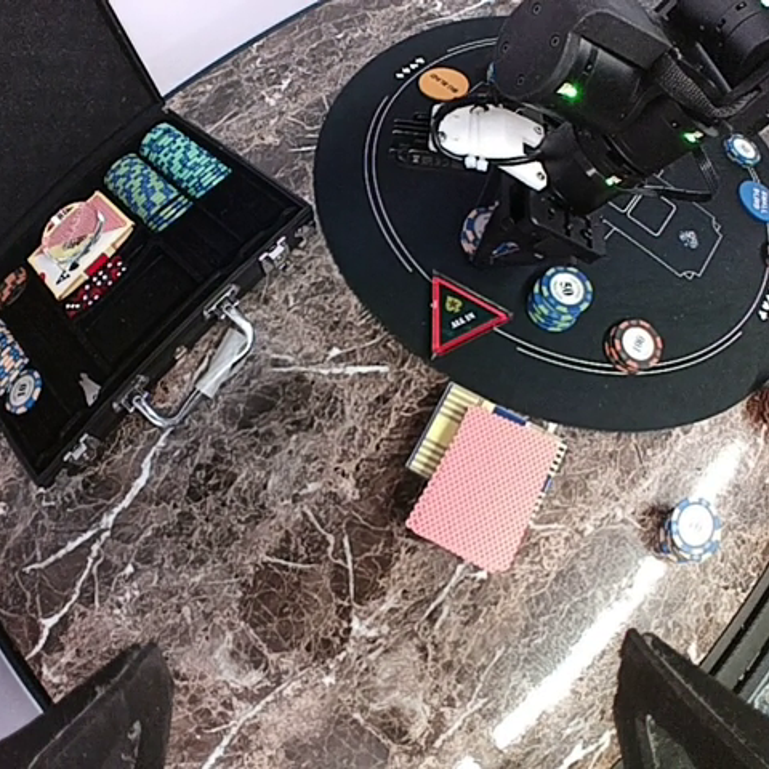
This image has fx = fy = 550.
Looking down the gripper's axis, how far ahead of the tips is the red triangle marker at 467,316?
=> About 12.7 in, forward only.
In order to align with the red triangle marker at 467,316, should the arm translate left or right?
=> Right, judging by the image.
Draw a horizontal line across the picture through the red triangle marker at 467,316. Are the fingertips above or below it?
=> In the picture, the fingertips are below the red triangle marker at 467,316.
